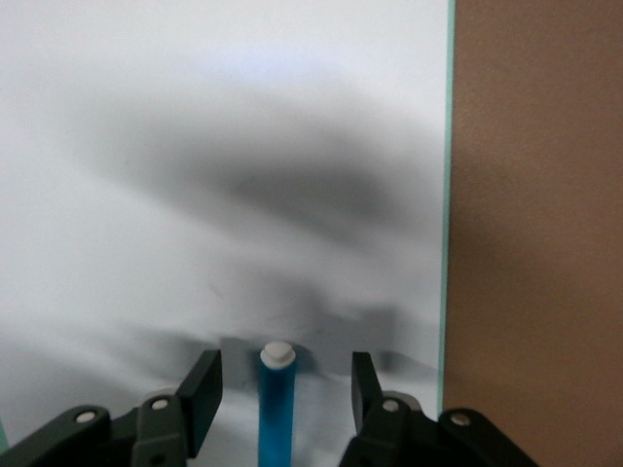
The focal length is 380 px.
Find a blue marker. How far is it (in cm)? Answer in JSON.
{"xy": [277, 369], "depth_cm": 15.8}
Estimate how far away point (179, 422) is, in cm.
10.6
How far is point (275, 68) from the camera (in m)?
0.14
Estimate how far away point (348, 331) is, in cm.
16.7
